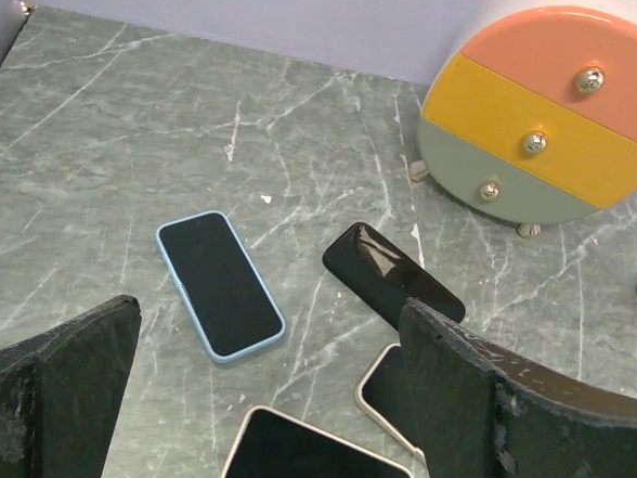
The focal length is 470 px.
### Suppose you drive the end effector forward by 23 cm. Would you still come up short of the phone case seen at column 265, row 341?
No

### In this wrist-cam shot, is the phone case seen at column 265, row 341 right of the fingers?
No

